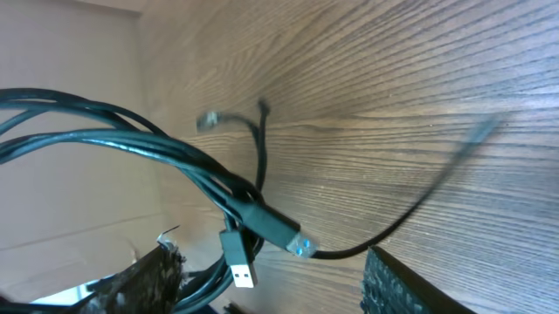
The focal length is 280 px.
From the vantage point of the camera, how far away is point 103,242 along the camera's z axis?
0.823m

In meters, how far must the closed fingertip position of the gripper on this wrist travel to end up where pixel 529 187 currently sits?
0.207

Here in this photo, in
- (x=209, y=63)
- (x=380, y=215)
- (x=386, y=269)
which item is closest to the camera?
(x=386, y=269)

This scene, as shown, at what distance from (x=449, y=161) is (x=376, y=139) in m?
0.071

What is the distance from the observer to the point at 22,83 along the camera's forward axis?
713 mm

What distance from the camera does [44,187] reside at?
73.9cm

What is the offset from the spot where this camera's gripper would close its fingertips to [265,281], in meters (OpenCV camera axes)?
(-0.020, 0.183, 0.394)

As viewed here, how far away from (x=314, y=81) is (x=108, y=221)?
0.783 m

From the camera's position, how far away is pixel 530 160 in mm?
196

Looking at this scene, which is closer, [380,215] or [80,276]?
[380,215]

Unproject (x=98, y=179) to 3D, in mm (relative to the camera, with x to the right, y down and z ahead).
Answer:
(-518, 69, 816)

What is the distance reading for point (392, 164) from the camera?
0.908 ft

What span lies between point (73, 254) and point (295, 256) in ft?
2.313

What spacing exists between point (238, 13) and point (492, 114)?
0.375 metres

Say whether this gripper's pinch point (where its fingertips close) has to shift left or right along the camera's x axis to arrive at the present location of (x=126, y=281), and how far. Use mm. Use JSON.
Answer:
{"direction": "left", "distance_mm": 35}

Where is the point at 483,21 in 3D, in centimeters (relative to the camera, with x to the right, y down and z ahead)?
(15.1, -9.8, 20.6)

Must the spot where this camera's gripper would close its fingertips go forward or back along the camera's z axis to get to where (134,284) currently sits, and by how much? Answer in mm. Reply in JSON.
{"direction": "back", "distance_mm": 29}

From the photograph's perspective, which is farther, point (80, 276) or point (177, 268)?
point (80, 276)

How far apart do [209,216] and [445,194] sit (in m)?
0.506

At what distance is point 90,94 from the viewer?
0.804 m

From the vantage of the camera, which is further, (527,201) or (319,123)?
(319,123)

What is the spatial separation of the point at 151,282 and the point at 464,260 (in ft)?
0.851

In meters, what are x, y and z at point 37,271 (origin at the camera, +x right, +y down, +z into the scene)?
(-0.622, 0.303, 0.731)

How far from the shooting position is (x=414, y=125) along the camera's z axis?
0.839 ft

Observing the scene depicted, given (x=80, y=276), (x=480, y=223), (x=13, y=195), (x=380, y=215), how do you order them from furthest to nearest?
(x=80, y=276)
(x=13, y=195)
(x=380, y=215)
(x=480, y=223)

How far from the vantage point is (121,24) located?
0.852 metres

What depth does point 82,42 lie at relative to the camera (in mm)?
790
